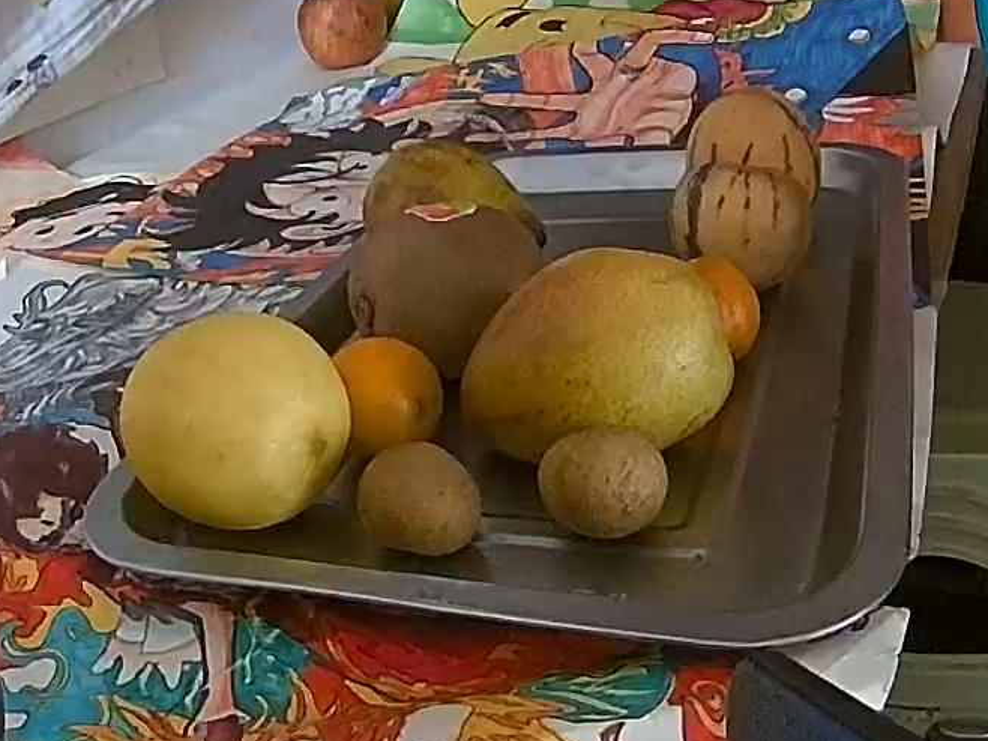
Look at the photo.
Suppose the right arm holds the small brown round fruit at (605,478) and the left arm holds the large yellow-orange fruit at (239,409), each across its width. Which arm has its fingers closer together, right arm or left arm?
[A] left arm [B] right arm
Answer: B
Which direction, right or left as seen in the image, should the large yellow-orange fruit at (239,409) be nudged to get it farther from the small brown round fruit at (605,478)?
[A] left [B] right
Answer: A
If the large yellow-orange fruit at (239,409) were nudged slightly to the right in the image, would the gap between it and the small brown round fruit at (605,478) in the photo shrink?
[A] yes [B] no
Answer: A
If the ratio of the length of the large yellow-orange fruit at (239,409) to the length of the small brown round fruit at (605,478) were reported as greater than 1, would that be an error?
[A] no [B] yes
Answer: A
